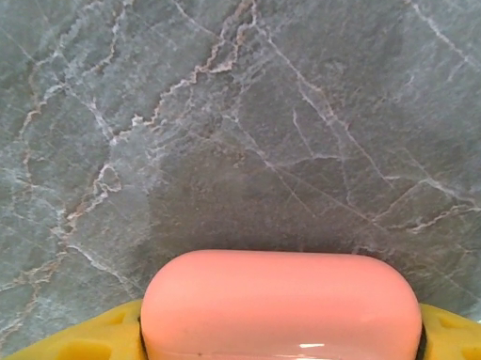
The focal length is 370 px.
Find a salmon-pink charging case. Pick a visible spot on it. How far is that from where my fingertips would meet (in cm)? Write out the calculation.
Where the fingertips would meet: at (289, 324), depth ≈ 9.3 cm
Salmon-pink charging case: at (251, 332), depth ≈ 7.2 cm
Ahead = object depth − fingertip depth = 7.2 − 9.3 = -2.1 cm
Right of the fingertips ≈ -0.7 cm
Down from the fingertips ≈ -0.7 cm
Total distance = √(ahead² + right² + down²) = √((-2.1)² + (-0.7)² + (-0.7)²) = 2.3 cm
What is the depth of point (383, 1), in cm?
6.4
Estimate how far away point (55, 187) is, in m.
0.086
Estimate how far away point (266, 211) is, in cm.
8.4
